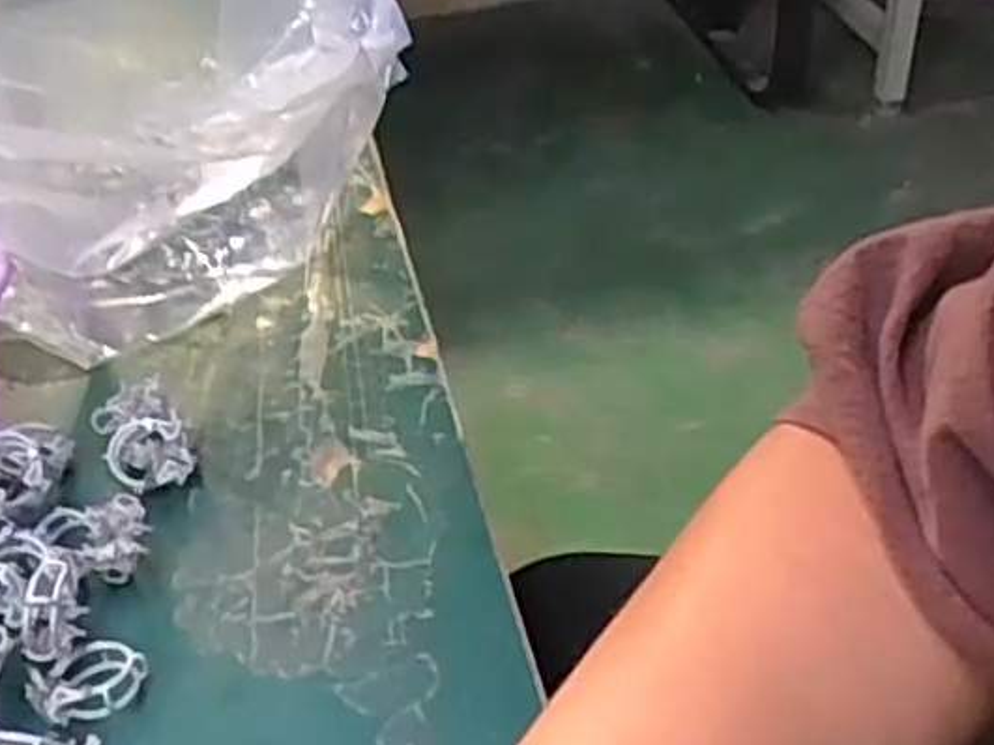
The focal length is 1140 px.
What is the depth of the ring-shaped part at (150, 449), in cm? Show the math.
Edge pixels: (104, 459), (197, 459)
Actual size ≈ 3.3 cm
Apparent size = 197 − 104 = 93 px
Distance = focal length × actual size ÷ apparent size = 1140 × 3.3 ÷ 93 = 40.5 cm
